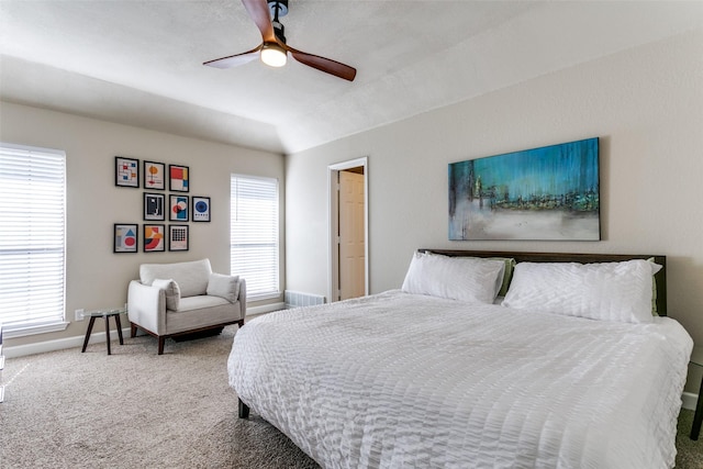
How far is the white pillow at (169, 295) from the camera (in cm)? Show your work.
Edge pixels: (156, 279), (176, 311)
Real size ≈ 38.6 cm
Size in pixels = √((176 − 156)² + (311 − 279)²) = 38 px
Focal length ≈ 360 px
Depth = focal length × real size / size in pixels = 360 × 38.6 / 38 = 365.7 cm
